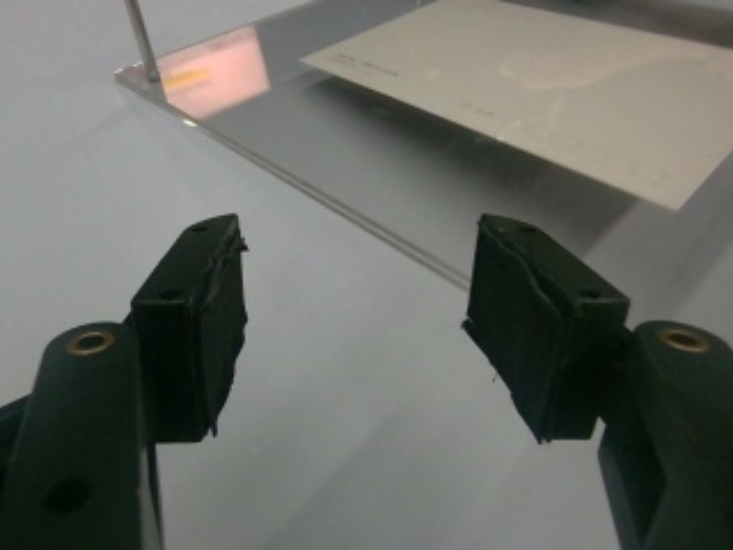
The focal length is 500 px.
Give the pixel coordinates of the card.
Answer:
[578,79]

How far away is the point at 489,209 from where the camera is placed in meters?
0.218

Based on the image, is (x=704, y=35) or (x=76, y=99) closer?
(x=76, y=99)

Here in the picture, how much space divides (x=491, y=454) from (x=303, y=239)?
102mm

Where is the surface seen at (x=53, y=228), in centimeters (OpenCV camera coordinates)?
(-12.2, -1.8, 18.3)

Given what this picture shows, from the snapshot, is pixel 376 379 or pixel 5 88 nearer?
pixel 376 379

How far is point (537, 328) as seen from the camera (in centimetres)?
8.6

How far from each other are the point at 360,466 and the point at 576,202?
0.504 ft

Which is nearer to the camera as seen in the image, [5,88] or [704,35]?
[5,88]

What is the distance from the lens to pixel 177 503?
131 millimetres

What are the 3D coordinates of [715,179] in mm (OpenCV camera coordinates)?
(166, -45, 249)

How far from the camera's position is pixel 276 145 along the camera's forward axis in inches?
8.98

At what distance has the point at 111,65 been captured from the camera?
0.832ft

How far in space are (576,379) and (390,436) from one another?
8.0 cm

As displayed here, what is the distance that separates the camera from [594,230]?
8.60 inches

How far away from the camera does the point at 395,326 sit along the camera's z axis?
0.574 ft

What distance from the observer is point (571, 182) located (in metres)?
0.236
